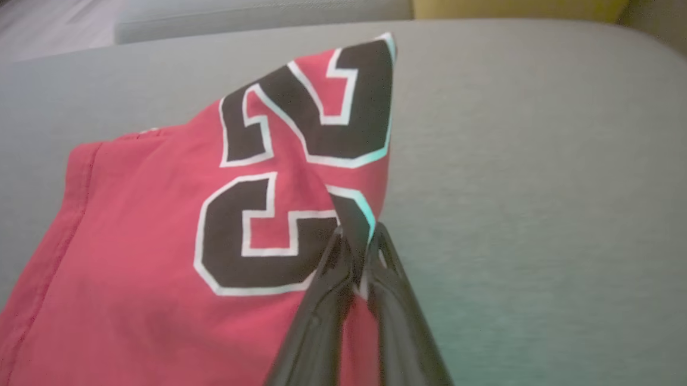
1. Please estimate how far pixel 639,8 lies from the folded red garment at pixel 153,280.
about 0.66 m
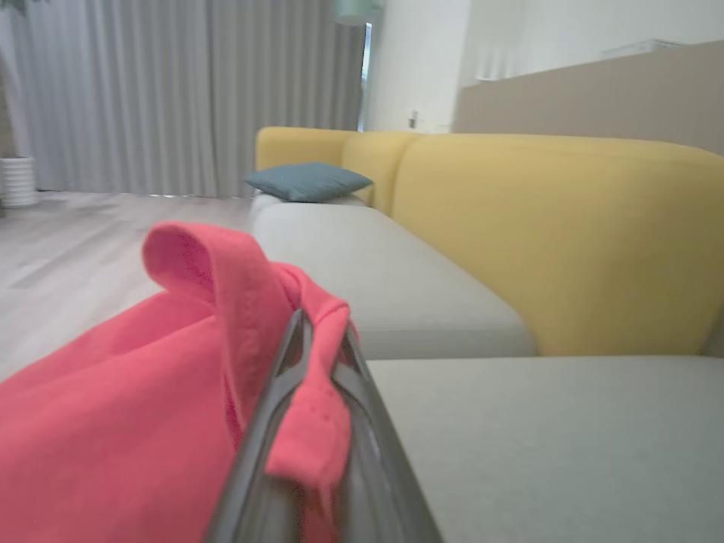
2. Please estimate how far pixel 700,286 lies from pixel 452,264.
about 0.48 m
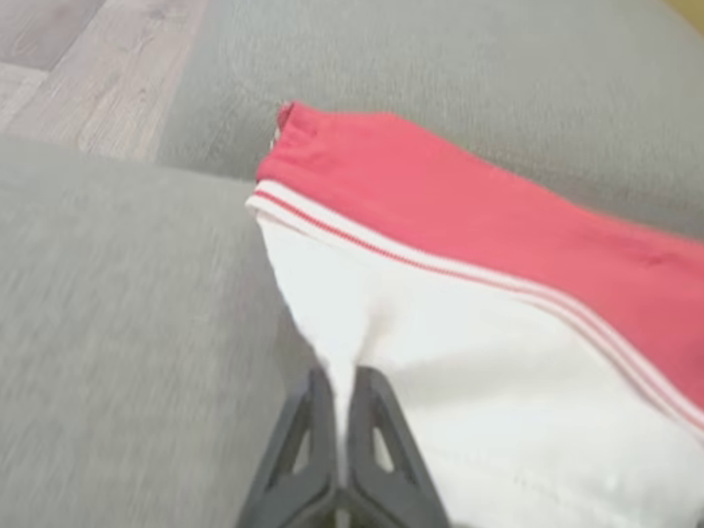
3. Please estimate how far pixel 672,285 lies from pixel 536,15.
about 0.44 m
